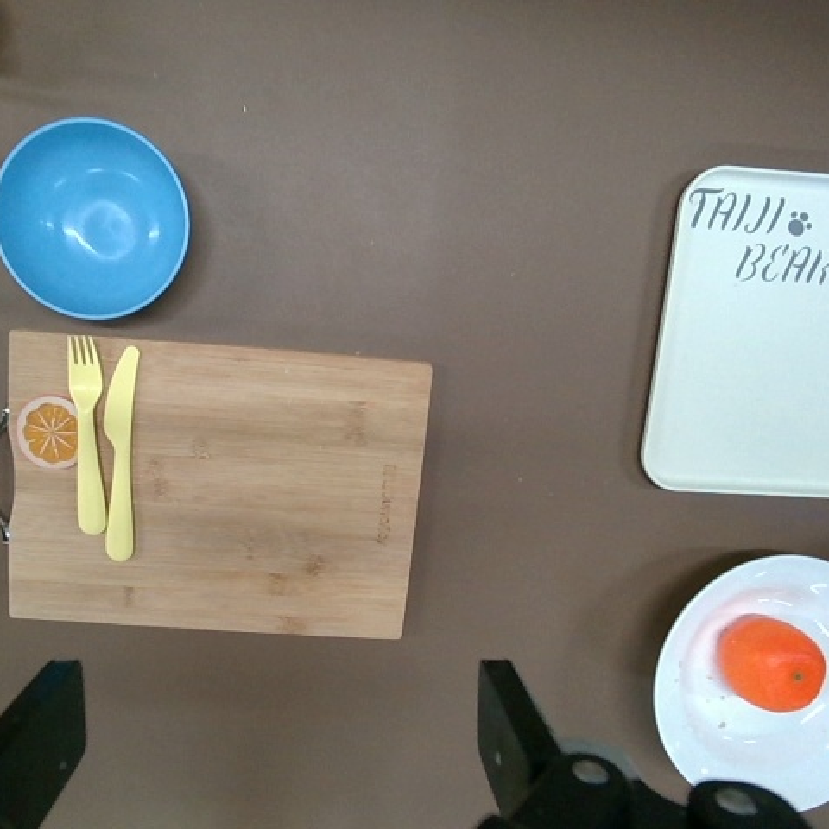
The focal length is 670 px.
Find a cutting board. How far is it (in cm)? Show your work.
Location: (278, 458)
Opposite edges: (13, 474), (417, 499)
Size in pixels = sqrt((417 - 13)^2 + (499 - 474)^2) = 405 px
Actual size ≈ 32.5 cm
Distance from the camera = focal length * actual size / size in pixels = 670 * 32.5 / 405 = 53.8 cm
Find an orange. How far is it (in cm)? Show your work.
Location: (771, 664)
Opposite edges: (755, 703), (785, 622)
Size in pixels = sqrt((785 - 755)^2 + (703 - 622)^2) = 86 px
Actual size ≈ 7.5 cm
Distance from the camera = focal length * actual size / size in pixels = 670 * 7.5 / 86 = 58.4 cm
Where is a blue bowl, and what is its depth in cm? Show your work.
Location: (90, 208)
Opposite edges: (90, 118), (90, 318)
Size in pixels = 318 - 118 = 200 px
Actual size ≈ 13.6 cm
Distance from the camera = focal length * actual size / size in pixels = 670 * 13.6 / 200 = 45.6 cm
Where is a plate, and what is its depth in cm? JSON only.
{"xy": [809, 755], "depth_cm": 63.6}
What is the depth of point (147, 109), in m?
0.499
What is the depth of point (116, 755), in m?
0.591
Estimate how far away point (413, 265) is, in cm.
53.2
